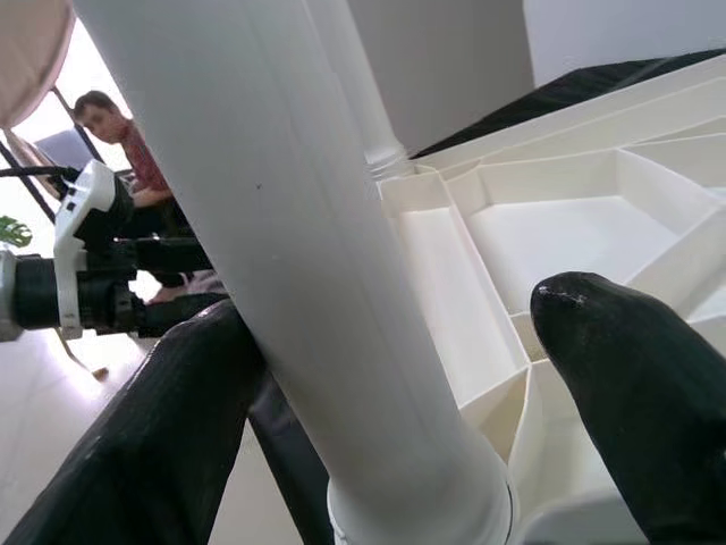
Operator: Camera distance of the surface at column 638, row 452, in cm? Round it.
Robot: Approx. 7 centimeters
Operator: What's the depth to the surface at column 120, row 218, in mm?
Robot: Approx. 287 millimeters
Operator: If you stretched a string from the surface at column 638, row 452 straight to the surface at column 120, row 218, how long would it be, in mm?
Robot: Approx. 298 millimeters
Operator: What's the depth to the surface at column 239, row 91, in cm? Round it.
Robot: Approx. 6 centimeters
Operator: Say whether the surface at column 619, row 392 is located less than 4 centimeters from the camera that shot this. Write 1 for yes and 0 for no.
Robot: 0
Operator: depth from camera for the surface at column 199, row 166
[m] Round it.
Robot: Approx. 0.07 meters
